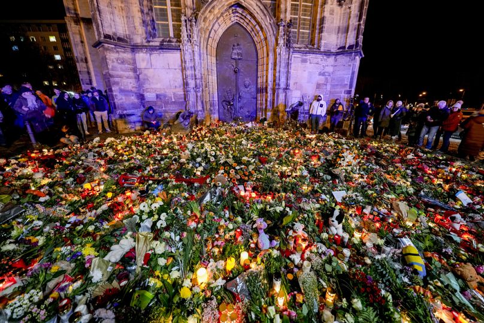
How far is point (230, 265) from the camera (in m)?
2.531
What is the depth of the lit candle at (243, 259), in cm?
259.0
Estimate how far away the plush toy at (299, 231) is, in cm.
302.1
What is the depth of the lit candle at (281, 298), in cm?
212.7
